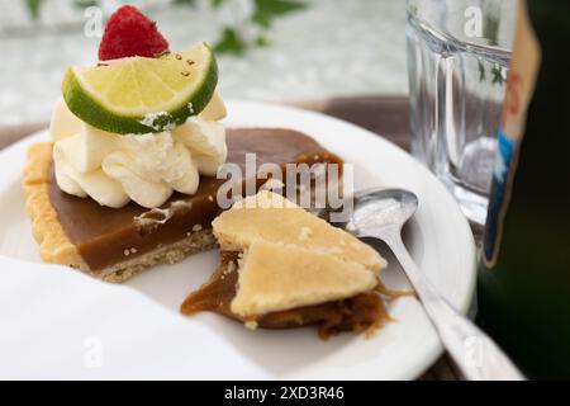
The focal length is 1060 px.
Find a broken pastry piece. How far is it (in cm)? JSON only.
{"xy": [290, 272], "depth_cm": 33.4}
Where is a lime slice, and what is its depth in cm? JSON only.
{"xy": [142, 90], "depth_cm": 37.0}
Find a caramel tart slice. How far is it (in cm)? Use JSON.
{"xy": [139, 225], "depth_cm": 37.8}
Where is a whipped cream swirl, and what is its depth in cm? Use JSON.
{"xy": [134, 159], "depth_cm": 37.9}
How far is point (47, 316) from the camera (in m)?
0.330
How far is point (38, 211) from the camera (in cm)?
38.6
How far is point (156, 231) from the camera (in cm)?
38.2
